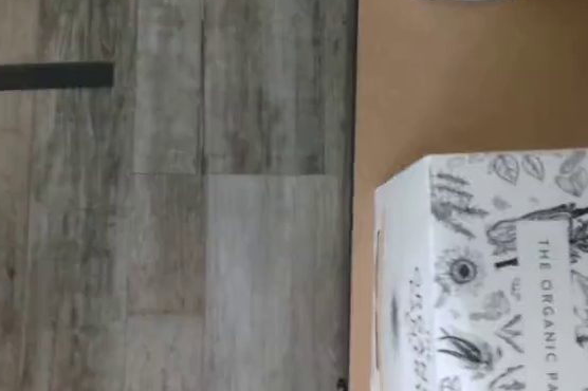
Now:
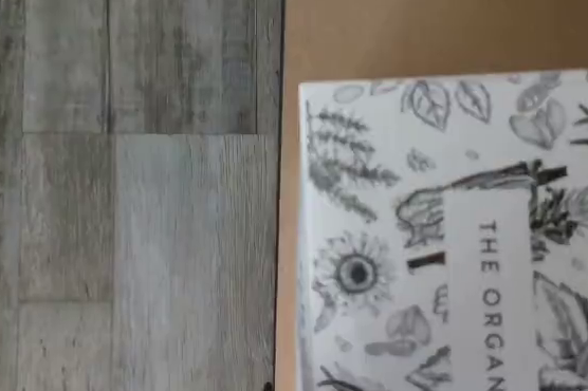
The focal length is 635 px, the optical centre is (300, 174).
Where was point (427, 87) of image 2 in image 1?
[504, 158]
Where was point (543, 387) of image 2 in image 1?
[577, 337]
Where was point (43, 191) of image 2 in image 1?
[148, 222]
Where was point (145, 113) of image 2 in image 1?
[232, 157]
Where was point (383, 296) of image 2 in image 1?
[479, 284]
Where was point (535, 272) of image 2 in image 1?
[572, 269]
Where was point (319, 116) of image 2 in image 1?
[437, 175]
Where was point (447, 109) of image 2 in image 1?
[517, 172]
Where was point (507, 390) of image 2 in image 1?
[556, 339]
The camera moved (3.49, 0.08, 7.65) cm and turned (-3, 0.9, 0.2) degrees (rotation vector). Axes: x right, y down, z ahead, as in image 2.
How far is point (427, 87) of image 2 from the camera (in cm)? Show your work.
In image 1: (504, 158)
Lens distortion: small
With the camera's turn undone = (504, 158) rotated by (3, -0.9, -0.2) degrees = (493, 124)
Parallax in x = 493 - 427 = 66 px
Pixels from centre = 493 - 300 = 193 px
Depth = (focal length * move right - pixels from centre * move ahead) / parallax = (635 * 3.49 - 193 * 7.65) / 66 = (2216.15 - 1476.45) / 66 = 739.7 / 66 = 11.2 cm
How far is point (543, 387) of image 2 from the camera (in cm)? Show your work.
In image 1: (577, 337)
Lens distortion: small
With the camera's turn undone = (577, 337) rotated by (3, -0.9, -0.2) degrees = (563, 300)
Parallax in y = 300 - 387 = -87 px
Pixels from centre = 300 - 174 = 126 px
Depth = (focal length * move down - pixels from centre * move ahead) / parallax = (635 * 0.08 - 126 * 7.65) / (-87) = (50.8 - 963.9) / (-87) = -913.1 / (-87) = 10.5 cm
